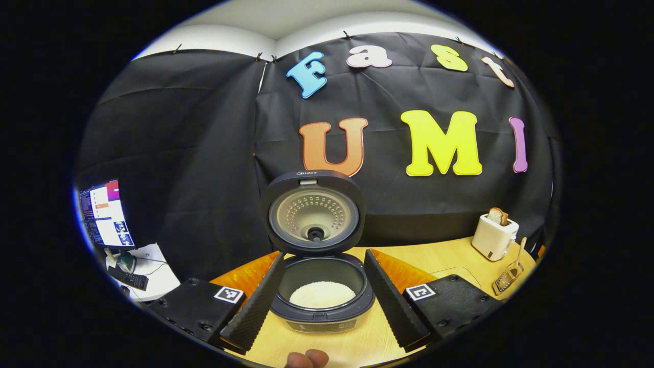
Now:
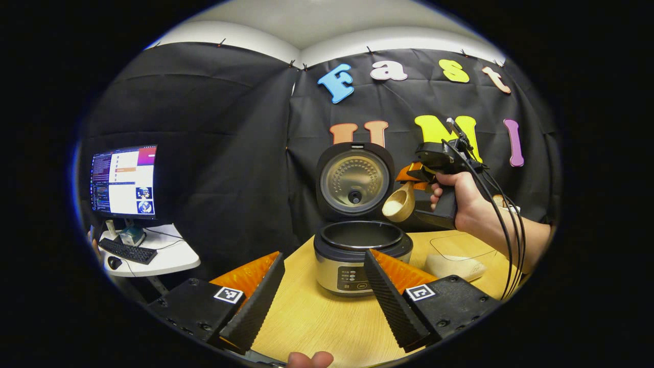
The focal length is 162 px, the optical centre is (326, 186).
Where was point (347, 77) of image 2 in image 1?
[319, 67]
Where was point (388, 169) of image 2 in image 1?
[354, 201]
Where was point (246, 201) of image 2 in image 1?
[218, 217]
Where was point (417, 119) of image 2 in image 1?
[403, 116]
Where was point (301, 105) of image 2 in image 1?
[268, 103]
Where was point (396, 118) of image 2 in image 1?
[378, 114]
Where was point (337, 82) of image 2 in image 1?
[308, 72]
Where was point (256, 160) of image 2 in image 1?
[222, 173]
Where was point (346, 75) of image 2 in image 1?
[318, 64]
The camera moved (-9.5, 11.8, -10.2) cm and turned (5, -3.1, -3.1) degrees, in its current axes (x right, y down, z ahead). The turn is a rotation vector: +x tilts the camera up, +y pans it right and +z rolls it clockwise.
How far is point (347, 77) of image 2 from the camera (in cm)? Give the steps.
In image 1: (319, 67)
Lens distortion: too large to triangulate
Depth by eye ≈ 81.0 cm
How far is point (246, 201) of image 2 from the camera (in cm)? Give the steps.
In image 1: (218, 217)
Lens distortion: too large to triangulate
Depth by eye ≈ 78.9 cm
